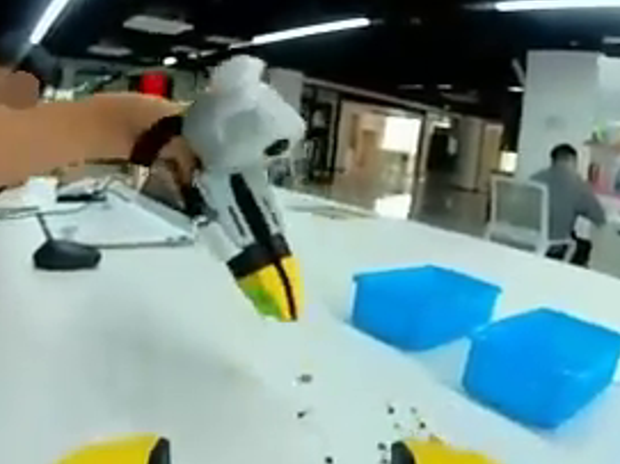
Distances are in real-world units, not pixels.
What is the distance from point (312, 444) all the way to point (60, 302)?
13.26 inches

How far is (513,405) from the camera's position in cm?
37.8

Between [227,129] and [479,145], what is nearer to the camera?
[227,129]

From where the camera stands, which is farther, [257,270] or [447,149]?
[447,149]

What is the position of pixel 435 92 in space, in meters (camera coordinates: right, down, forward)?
(1.246, -1.356, 4.507)

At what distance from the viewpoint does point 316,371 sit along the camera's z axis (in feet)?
1.424

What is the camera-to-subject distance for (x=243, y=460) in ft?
0.946

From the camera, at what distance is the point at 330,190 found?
477.3 cm

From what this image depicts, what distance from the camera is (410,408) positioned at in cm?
38.3

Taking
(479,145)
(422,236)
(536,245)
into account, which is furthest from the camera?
(479,145)

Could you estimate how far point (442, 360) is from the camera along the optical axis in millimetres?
486

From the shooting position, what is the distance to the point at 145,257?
2.354 feet

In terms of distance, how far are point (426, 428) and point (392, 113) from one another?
4.466 metres

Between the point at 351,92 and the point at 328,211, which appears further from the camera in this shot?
the point at 351,92

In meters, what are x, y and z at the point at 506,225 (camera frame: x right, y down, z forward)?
(1.271, -0.038, 2.951)

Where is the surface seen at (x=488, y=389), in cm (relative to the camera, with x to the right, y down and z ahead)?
(16.3, 14.3, 40.2)

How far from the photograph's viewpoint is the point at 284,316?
37.8 centimetres

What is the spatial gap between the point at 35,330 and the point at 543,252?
9.367 ft

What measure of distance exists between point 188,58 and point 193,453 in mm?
5485

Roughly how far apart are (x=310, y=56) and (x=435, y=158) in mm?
1644

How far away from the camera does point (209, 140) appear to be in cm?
35.0

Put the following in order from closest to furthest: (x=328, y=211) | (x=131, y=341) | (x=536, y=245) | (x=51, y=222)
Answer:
(x=131, y=341)
(x=51, y=222)
(x=328, y=211)
(x=536, y=245)

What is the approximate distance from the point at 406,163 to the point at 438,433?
4.363 m
